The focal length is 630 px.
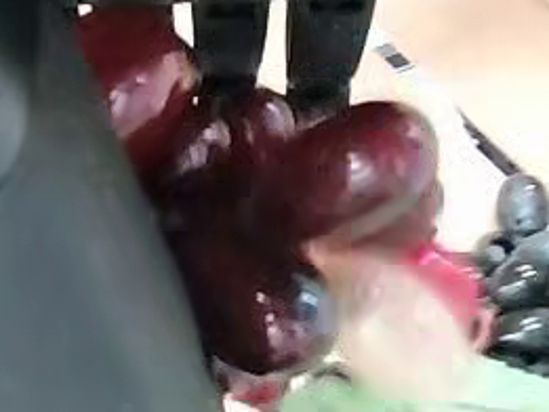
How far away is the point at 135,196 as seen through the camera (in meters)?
0.068

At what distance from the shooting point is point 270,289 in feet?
0.287

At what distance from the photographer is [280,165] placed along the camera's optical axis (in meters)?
0.095

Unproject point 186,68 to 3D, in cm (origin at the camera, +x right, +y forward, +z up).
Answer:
(-1.4, 10.0, 2.2)

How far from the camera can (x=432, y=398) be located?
0.141 meters

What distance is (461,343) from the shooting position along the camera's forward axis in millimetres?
116

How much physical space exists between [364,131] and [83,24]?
0.146ft

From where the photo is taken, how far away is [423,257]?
0.358ft

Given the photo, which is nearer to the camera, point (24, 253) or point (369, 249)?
point (24, 253)

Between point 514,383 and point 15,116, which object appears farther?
point 514,383

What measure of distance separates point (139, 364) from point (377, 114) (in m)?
0.050

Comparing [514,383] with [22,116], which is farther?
[514,383]

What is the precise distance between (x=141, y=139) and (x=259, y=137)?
1.8 centimetres

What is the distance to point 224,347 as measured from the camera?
0.287 ft

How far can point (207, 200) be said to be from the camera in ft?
0.316

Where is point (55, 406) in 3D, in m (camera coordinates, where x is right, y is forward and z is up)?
(-0.021, 0.060, -0.020)

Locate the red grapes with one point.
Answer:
[316,186]

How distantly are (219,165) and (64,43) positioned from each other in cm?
4.2
